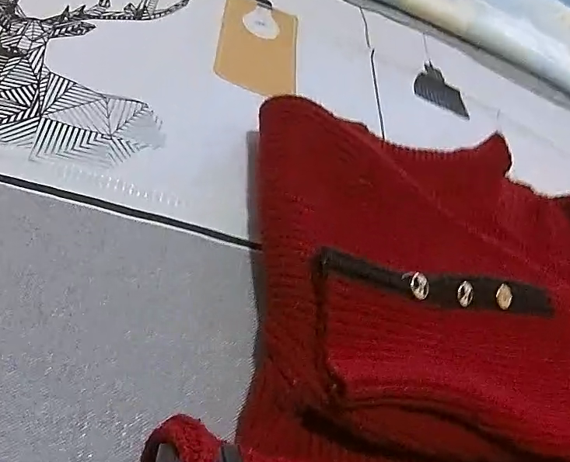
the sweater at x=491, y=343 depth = 29.3 cm
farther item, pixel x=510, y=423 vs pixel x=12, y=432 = pixel x=510, y=423
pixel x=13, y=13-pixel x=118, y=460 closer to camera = pixel x=118, y=460
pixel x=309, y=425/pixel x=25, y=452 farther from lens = pixel x=309, y=425
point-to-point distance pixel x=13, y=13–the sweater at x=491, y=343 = 35.8 cm
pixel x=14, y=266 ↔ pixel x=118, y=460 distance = 10.0 cm
